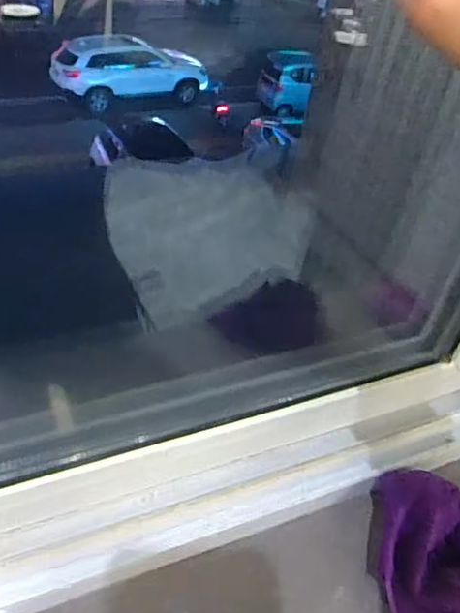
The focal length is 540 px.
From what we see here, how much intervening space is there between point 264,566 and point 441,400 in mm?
294

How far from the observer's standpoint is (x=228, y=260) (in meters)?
2.52

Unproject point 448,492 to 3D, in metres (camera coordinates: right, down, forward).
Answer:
(0.191, 0.162, 0.517)

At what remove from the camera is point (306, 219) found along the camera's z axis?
1160mm

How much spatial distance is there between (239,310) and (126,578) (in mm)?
362

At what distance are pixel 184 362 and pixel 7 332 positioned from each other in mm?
362

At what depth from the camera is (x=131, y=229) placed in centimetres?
245.5

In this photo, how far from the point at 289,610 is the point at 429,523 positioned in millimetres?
140

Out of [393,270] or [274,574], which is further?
[393,270]

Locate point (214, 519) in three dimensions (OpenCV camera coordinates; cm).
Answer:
(-1.7, 18.8, 50.3)

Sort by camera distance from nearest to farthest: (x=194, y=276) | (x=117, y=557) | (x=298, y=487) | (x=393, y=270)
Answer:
(x=117, y=557)
(x=298, y=487)
(x=393, y=270)
(x=194, y=276)

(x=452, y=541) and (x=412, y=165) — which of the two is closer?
(x=452, y=541)

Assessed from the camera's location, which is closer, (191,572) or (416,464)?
(191,572)

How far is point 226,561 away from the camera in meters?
0.49

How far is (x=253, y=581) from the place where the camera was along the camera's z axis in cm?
48.7

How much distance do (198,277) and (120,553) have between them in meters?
1.84

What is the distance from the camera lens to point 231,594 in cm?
48.0

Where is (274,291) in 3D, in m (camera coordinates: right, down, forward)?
(0.056, -0.023, 0.729)

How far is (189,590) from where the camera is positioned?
18.84 inches

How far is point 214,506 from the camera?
0.51 m

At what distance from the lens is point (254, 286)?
73.7 centimetres

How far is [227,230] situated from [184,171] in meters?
0.39

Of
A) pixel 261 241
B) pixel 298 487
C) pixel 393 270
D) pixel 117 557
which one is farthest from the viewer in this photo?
pixel 261 241
